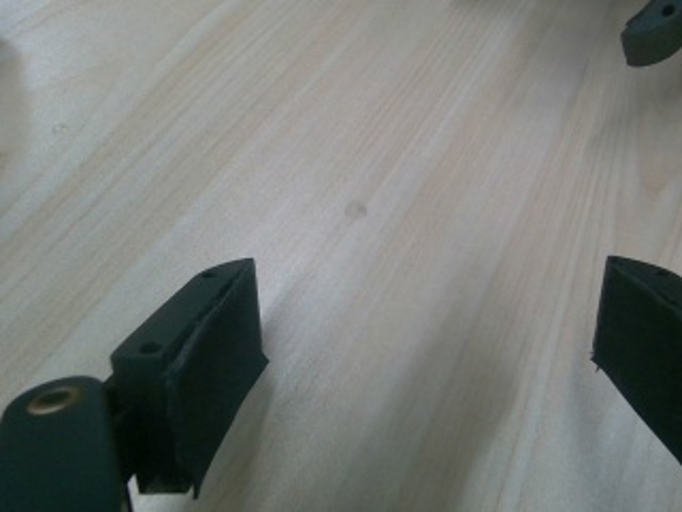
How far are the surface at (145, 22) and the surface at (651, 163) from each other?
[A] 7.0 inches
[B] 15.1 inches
A
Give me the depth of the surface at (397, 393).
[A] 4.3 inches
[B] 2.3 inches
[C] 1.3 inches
A
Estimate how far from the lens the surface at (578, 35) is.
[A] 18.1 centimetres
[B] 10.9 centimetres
A
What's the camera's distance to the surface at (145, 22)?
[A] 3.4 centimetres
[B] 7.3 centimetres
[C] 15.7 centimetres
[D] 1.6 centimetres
C
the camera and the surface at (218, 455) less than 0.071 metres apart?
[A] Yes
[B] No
B
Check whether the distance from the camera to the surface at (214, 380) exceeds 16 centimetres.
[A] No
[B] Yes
A
